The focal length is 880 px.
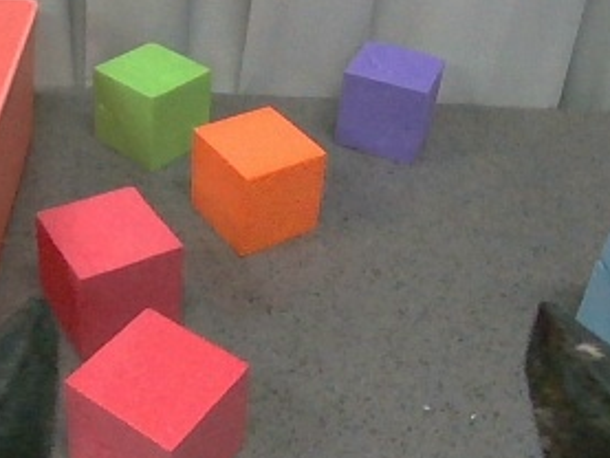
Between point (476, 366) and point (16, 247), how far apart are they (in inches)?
10.96

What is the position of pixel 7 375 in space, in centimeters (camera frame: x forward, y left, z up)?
(8.3, 2.9, -1.4)

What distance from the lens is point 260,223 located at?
0.540 m

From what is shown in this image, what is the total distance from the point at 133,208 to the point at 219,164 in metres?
0.077

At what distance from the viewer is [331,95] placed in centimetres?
72.1

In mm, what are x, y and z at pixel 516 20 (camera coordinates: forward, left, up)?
(697, -163, 163)

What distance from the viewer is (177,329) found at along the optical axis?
0.404m

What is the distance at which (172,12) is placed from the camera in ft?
2.160

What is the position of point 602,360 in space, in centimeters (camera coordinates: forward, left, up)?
(9.1, -2.9, -1.3)

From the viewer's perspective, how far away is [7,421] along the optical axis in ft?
0.260

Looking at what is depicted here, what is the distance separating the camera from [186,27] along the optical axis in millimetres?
681

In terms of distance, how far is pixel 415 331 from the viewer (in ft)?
1.689

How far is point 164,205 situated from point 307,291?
11.8 centimetres

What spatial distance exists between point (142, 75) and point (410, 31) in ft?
0.758

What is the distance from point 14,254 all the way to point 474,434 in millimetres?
281

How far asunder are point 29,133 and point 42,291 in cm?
15.4

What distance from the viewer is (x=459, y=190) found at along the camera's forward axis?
63.8 centimetres

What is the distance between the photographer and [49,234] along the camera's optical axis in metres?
0.449
